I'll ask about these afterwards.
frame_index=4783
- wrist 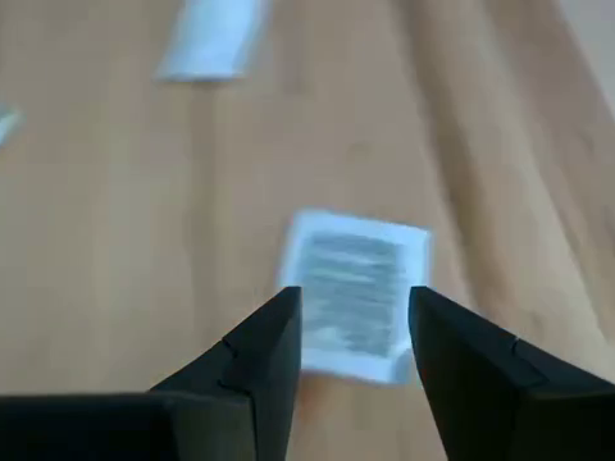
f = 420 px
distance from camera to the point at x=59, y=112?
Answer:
Approx. 6.9 inches.
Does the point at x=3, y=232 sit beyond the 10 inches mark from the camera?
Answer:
No.
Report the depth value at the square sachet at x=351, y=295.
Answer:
Approx. 5.7 inches.
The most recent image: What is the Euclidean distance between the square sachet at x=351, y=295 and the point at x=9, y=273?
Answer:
Approx. 4.7 inches.
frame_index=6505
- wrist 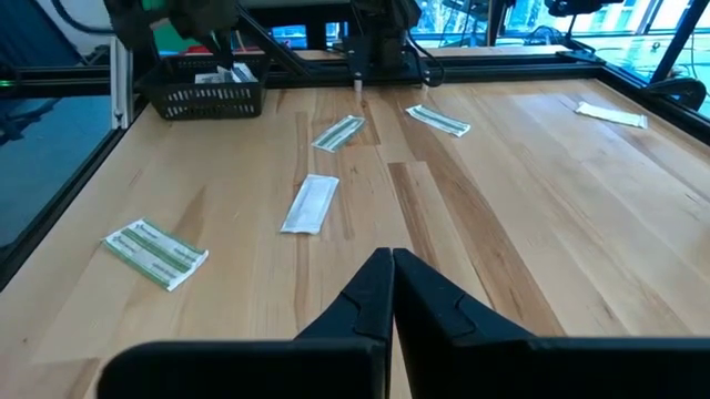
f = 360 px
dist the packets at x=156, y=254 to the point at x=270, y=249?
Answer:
Approx. 3.6 inches.
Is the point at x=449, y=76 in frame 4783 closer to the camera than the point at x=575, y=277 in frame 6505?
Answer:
Yes.
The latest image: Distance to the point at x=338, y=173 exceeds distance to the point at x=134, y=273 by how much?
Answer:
Approx. 4.2 inches.
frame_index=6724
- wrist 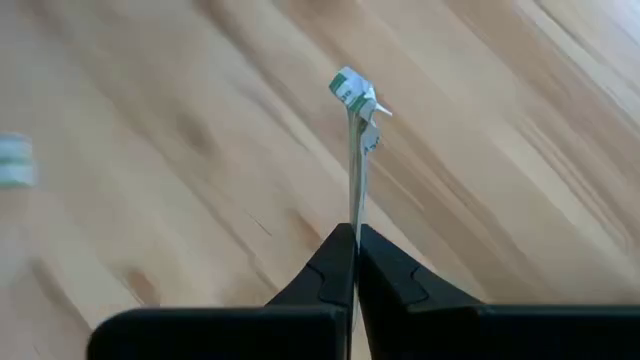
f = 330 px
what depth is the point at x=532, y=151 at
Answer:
Approx. 8.6 inches.
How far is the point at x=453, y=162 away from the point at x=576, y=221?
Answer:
Approx. 3.5 inches.
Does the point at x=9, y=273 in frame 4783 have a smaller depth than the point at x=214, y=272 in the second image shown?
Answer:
Yes.
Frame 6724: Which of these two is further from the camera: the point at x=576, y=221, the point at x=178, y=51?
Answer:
The point at x=178, y=51.
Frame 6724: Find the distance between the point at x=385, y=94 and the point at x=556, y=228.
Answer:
Approx. 5.7 inches.
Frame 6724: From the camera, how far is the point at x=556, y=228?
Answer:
Approx. 8.4 inches.
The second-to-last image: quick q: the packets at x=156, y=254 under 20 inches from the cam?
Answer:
Yes.
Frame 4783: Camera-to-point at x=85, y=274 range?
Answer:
Approx. 5.8 inches.
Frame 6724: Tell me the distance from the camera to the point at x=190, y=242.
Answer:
Approx. 9.3 inches.
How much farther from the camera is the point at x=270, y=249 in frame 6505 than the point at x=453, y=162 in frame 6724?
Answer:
3.2 inches.
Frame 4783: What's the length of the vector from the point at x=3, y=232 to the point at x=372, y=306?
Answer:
Approx. 5.4 inches.
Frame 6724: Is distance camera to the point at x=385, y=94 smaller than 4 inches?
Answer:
No.
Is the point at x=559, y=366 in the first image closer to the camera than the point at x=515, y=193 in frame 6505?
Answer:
Yes.
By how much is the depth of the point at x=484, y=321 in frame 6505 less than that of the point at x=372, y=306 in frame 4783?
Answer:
3.2 inches.
